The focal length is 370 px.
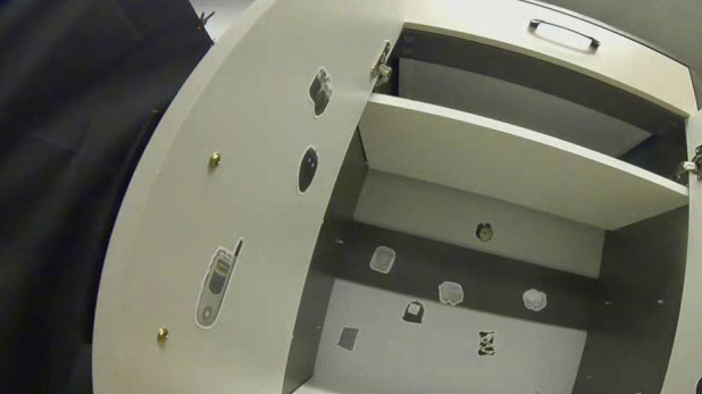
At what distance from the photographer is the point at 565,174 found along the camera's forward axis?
0.396m

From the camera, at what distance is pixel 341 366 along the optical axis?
540mm

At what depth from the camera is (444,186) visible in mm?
566

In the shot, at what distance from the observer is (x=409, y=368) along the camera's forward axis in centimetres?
51.7

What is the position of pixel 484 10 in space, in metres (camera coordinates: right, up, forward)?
(0.167, 0.319, 0.444)

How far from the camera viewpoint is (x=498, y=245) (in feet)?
1.766

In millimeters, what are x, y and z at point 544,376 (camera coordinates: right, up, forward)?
(311, -338, 470)

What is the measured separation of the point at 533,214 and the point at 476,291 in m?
0.173

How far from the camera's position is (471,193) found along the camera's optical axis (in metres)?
0.558

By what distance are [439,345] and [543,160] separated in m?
0.360

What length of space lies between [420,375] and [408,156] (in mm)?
391

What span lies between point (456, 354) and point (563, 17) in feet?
2.094

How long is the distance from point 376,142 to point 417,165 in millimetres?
74

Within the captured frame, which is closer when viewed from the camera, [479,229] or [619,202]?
[619,202]

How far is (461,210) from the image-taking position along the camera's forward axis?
22.11 inches

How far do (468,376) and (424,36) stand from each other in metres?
0.595

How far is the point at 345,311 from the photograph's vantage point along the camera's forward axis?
0.558 m

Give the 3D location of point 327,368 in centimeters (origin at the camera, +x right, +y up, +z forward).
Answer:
(-5.3, -31.6, 54.3)

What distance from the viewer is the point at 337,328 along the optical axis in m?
0.554

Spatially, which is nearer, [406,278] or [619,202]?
[619,202]
